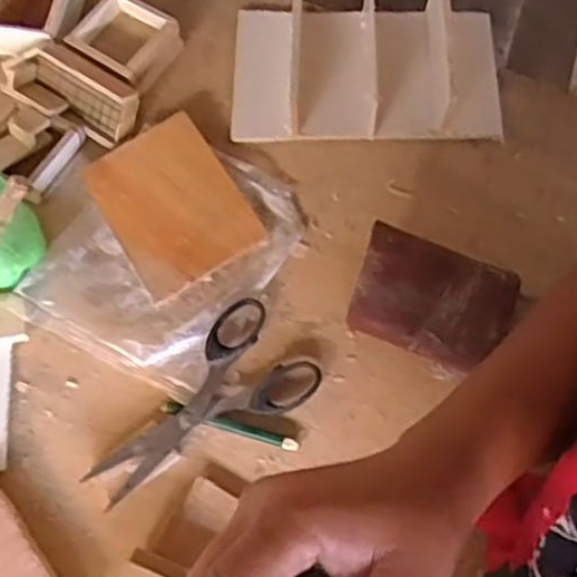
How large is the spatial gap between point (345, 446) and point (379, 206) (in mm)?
171

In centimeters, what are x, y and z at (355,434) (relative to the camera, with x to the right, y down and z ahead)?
(4.3, 9.3, 49.9)

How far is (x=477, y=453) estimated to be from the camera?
32.3cm

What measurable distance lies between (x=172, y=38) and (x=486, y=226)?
0.280m

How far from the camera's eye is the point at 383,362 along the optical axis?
0.512 meters

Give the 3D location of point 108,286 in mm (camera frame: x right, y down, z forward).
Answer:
(-124, -1, 541)

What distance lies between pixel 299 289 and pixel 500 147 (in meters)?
0.186

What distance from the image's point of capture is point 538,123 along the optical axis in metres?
0.577

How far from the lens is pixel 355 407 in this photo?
503 millimetres

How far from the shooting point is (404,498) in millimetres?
302

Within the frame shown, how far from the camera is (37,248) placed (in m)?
0.530

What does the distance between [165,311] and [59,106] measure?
0.614 ft

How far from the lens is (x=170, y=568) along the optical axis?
46.1 cm

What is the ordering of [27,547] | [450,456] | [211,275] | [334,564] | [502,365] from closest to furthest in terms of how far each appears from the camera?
[334,564], [450,456], [502,365], [27,547], [211,275]

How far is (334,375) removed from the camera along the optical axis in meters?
0.510

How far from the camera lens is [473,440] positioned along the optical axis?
328mm

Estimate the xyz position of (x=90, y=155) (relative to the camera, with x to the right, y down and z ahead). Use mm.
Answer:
(-149, -100, 583)

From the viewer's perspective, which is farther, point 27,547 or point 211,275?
point 211,275

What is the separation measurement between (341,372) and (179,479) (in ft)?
0.400

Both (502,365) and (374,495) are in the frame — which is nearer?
(374,495)

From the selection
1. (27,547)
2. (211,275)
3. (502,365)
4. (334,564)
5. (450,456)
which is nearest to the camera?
(334,564)

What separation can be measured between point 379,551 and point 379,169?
0.334 m

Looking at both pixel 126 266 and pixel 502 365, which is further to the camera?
pixel 126 266
